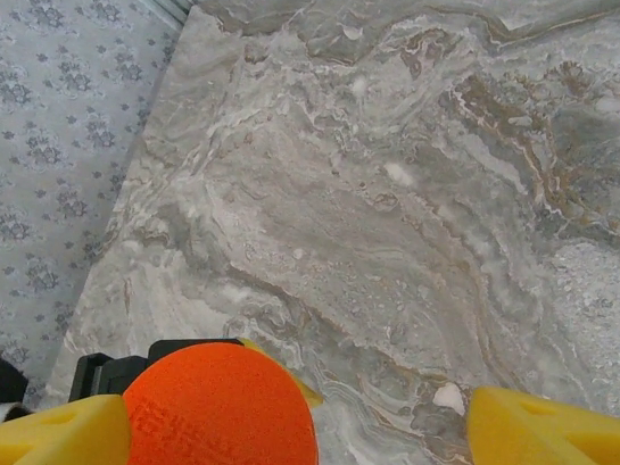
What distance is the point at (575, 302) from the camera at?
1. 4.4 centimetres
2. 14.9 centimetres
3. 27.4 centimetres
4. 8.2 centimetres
3
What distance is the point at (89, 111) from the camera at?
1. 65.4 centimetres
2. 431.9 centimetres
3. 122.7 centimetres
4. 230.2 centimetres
1
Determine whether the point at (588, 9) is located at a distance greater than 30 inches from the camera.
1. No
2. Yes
1
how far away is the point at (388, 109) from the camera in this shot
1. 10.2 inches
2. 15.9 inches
2
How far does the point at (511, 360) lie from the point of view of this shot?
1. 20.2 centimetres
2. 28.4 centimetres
2
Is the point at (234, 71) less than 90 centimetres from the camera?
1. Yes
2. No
1
